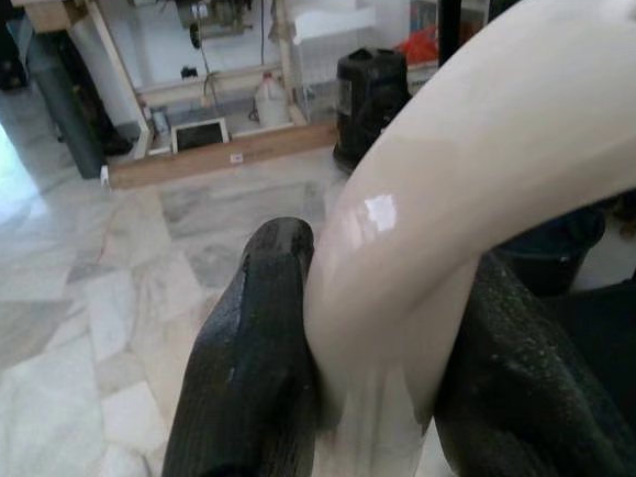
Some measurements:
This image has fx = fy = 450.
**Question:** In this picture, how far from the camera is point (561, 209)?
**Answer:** Somewhere near 8.1 cm.

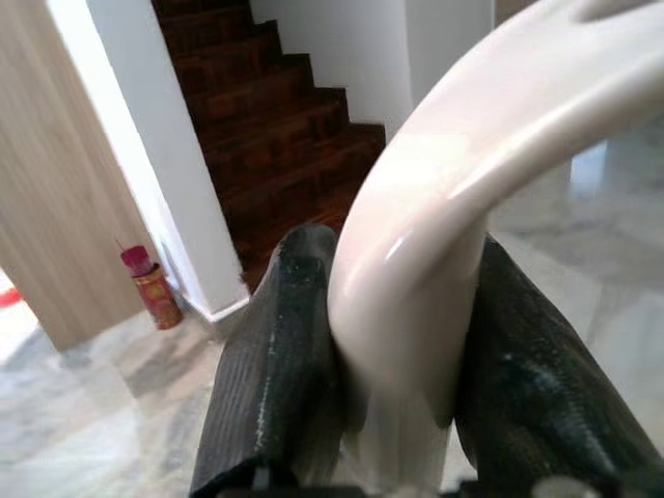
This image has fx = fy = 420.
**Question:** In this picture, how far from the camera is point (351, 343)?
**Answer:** Somewhere near 6.1 cm.

